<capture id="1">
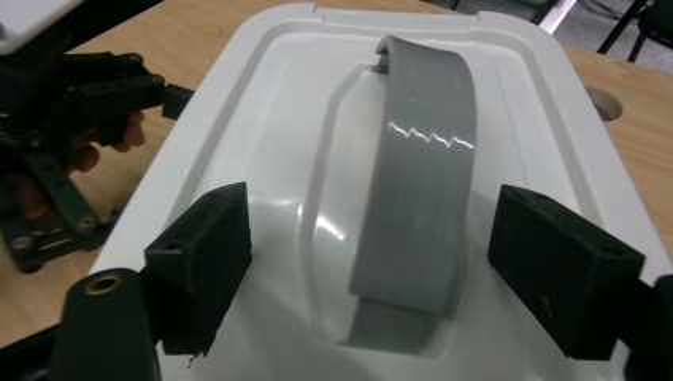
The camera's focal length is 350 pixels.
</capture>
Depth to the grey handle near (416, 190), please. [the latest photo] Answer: 81 mm.
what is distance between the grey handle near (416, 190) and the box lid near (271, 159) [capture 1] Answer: 76 mm.
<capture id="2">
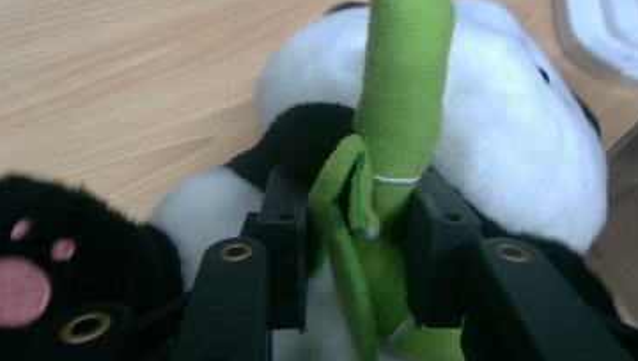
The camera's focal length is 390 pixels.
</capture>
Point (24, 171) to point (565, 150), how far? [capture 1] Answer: 253 mm.
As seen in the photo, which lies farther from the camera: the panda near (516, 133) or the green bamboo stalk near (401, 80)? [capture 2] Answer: The panda.
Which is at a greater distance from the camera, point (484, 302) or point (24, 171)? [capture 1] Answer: Point (24, 171).
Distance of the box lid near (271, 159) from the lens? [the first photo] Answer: 141 mm.
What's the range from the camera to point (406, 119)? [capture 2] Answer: 82 mm.
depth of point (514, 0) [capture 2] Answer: 319 mm.
